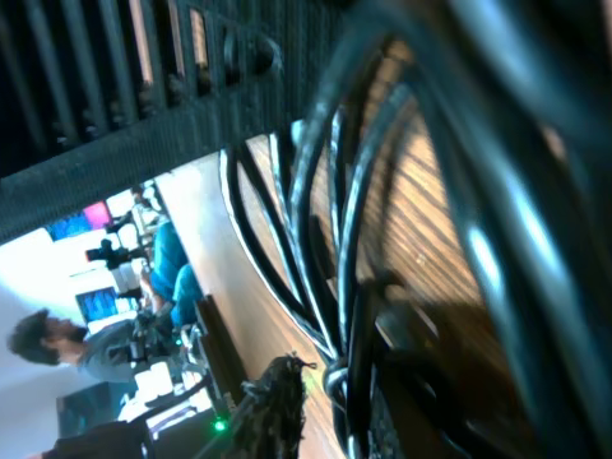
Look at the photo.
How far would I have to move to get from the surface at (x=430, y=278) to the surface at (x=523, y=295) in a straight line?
3.5 cm
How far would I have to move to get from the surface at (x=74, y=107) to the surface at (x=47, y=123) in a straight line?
0.5 cm
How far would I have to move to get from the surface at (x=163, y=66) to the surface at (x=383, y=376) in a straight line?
6.8 cm
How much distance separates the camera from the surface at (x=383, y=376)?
8.0 cm
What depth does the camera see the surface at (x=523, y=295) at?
5.7 cm
